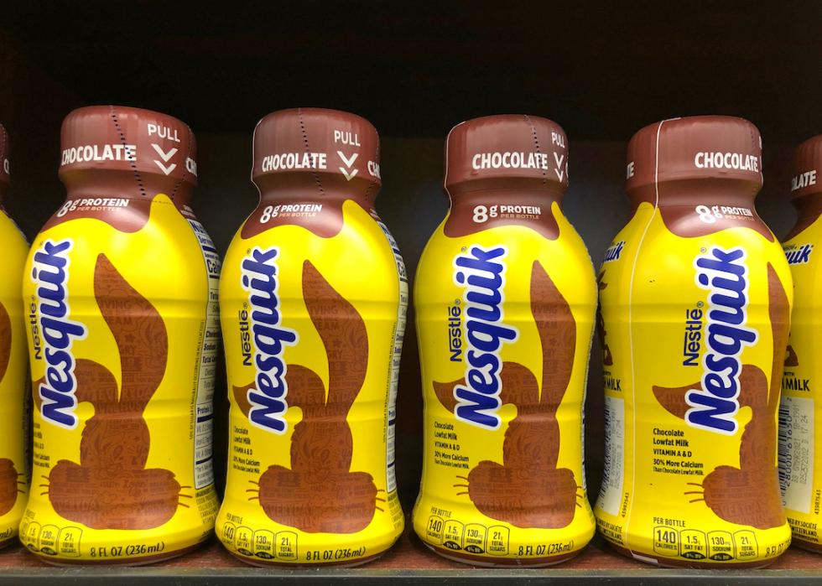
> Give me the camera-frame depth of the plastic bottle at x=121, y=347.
approx. 31.8 centimetres
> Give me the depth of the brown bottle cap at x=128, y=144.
approx. 32.8 centimetres
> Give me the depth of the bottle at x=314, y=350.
approx. 31.7 centimetres
